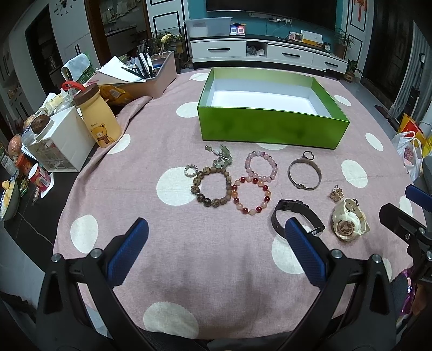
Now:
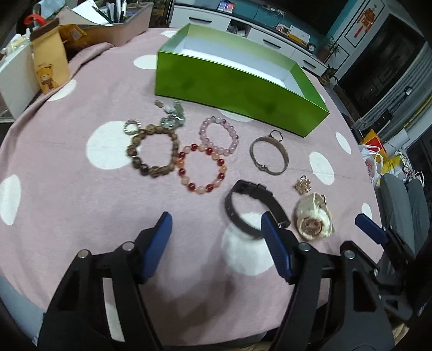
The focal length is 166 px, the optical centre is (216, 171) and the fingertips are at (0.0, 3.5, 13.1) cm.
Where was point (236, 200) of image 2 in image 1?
[280, 216]
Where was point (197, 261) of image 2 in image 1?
[254, 267]
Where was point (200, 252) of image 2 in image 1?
[256, 259]
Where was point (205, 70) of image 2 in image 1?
[240, 113]
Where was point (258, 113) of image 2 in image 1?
[291, 139]
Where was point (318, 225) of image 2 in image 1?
[350, 226]
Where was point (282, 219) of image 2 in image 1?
[318, 226]
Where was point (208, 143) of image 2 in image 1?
[253, 174]
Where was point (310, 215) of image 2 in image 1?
[342, 218]
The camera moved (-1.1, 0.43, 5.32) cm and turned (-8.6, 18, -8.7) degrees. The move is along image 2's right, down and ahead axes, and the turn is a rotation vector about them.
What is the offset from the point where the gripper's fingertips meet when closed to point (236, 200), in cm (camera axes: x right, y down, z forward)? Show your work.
Match in image 1: (280, 216)
Lens distortion: too large to triangulate
Depth ≈ 18.0 cm
Right of the camera ≈ 2.2 cm
Down from the camera ≈ 3.3 cm
Offset = (right, down, depth) − fingertips = (2.2, 3.3, 18.0) − (0.0, 3.5, 13.1) = (2.2, -0.2, 4.9) cm
Is that point where the fingertips would close? no
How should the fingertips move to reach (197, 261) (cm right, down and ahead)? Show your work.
Match in image 1: (254, 267)
Lens distortion: too large to triangulate
Depth ≈ 13.9 cm
Right of the camera ≈ -1.7 cm
Down from the camera ≈ 8.5 cm
Offset = (right, down, depth) − fingertips = (-1.7, 8.5, 13.9) − (0.0, 3.5, 13.1) = (-1.7, 5.0, 0.8) cm
Is that point where the fingertips would close? no
